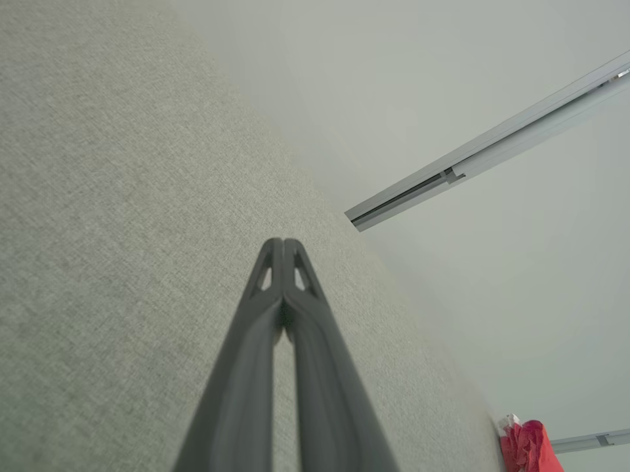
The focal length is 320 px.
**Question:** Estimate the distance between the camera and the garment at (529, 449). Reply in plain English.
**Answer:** 18.6 inches.

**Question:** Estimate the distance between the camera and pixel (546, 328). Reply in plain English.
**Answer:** 33.9 inches.

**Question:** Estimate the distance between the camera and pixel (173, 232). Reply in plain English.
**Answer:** 7.2 inches.

